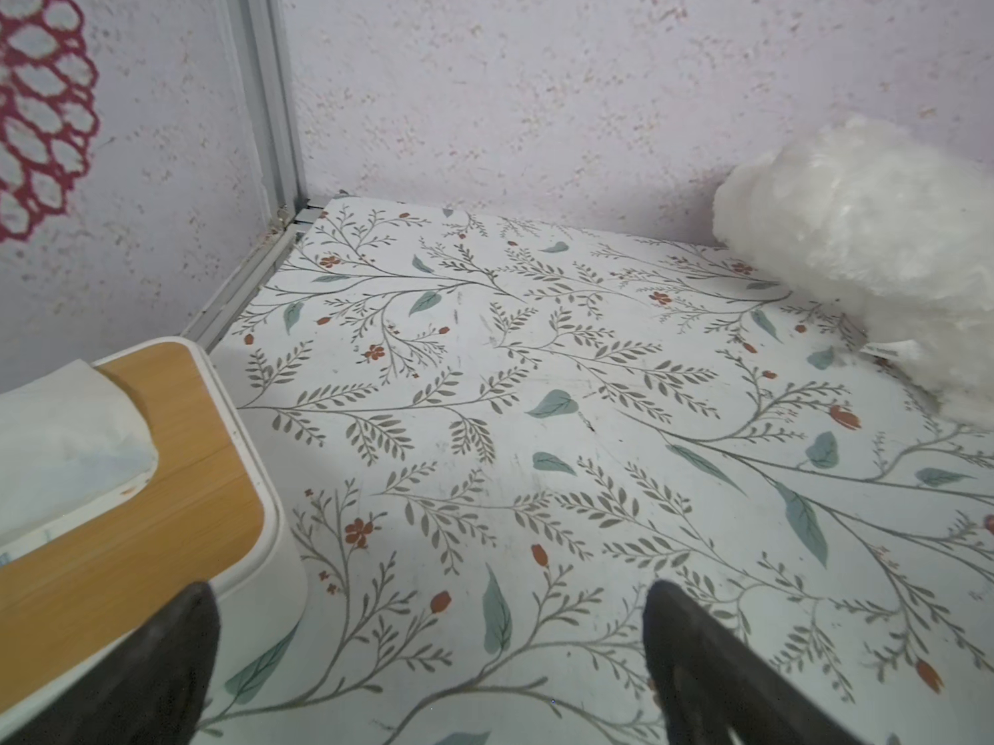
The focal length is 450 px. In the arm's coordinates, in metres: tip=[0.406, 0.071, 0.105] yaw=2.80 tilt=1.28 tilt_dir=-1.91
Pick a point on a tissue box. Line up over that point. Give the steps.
Tissue box: at (159, 482)
Where the gripper would land: (434, 707)
Error right in the picture ≈ -0.095 m
Error up in the picture ≈ 0.048 m
Picture right, in the arm's axes = (cos(yaw), sin(yaw)) = (cos(2.80), sin(2.80)) = (-0.942, 0.335)
Picture up, in the arm's axes = (-sin(yaw), cos(yaw)) = (-0.335, -0.942)
Move = error right × picture right + error up × picture up = -0.095 × (-0.942, 0.335) + 0.048 × (-0.335, -0.942) = (0.073, -0.077) m
Target = tip + move = (0.406, 0.071) + (0.073, -0.077) = (0.479, -0.006) m
Distance to move = √(0.073² + (-0.077)²) = 0.106 m
Lined up to begin with (within 0.02 m)? 0.106 ≥ 0.02, so no
